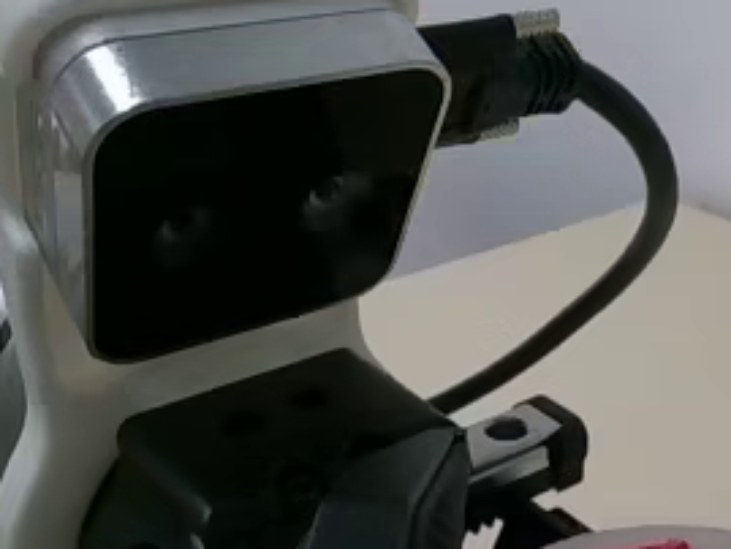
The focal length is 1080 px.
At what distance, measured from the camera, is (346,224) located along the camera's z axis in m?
0.140

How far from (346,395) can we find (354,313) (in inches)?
0.62

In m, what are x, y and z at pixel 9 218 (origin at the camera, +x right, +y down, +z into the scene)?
(-0.041, -0.006, 0.136)

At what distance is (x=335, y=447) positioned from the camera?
0.498 feet

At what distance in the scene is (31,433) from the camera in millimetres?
165

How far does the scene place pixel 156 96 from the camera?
0.111 metres

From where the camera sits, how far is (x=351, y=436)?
0.505 feet

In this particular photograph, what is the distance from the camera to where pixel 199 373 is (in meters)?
0.164

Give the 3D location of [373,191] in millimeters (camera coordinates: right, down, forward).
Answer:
(1, -10, 137)

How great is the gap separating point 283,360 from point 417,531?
93 mm

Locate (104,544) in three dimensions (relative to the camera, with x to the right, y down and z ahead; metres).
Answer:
(-0.038, 0.040, 0.166)

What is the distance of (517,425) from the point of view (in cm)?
17.6

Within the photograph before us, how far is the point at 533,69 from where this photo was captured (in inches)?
6.08

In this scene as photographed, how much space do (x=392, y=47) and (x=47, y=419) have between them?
0.075 meters

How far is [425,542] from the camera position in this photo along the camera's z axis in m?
0.080

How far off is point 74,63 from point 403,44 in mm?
35
